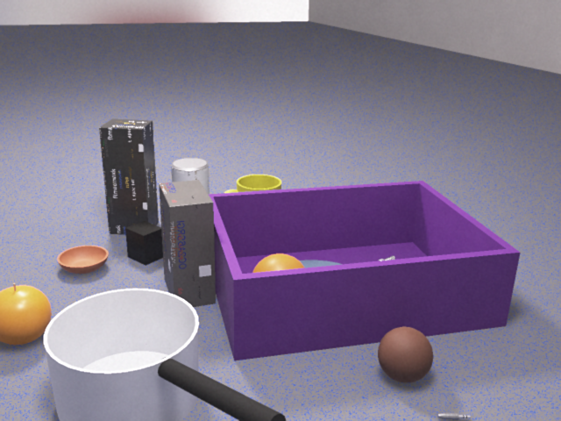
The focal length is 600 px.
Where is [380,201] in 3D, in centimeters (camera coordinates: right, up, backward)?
(18.0, 1.7, -107.6)

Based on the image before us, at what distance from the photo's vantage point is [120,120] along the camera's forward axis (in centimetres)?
110.5

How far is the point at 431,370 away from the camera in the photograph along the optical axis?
77.3 centimetres

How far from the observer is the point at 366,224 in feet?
3.570

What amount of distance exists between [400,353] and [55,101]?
6.053 feet

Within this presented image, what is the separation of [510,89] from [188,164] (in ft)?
6.177

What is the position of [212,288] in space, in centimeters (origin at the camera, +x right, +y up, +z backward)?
(-10.2, -11.8, -90.0)

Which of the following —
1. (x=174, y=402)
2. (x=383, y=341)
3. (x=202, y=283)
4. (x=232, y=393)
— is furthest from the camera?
(x=202, y=283)

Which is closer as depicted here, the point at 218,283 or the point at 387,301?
the point at 387,301

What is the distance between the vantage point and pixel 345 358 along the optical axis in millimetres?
793

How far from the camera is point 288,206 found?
1.037 m

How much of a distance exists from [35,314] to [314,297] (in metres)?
0.363

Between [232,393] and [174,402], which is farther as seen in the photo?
[174,402]

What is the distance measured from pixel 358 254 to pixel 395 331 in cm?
34.1

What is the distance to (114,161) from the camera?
42.50 inches

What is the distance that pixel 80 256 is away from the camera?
40.50 inches

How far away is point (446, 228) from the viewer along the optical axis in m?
0.996

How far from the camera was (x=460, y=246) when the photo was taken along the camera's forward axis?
0.956 m

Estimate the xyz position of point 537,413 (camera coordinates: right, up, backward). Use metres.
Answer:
(0.302, -0.238, -0.703)

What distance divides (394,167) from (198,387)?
3.562ft

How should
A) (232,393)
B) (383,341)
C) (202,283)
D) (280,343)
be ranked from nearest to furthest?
(232,393) → (383,341) → (280,343) → (202,283)

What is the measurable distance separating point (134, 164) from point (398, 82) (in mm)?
1880
